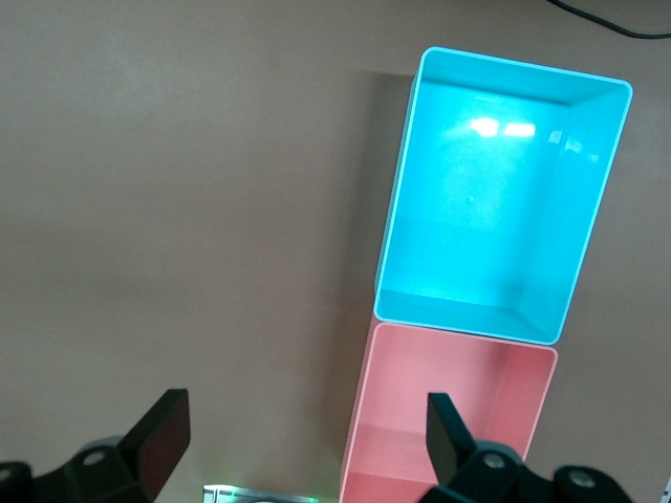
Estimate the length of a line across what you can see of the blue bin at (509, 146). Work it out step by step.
Real size: about 32.3 cm
Opposite edges: (476, 333), (526, 64)
Size in pixels = sqrt((526 - 476)^2 + (333 - 64)^2) = 274 px
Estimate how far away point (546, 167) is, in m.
0.564
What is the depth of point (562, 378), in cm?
63.4
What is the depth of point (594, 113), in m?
0.498
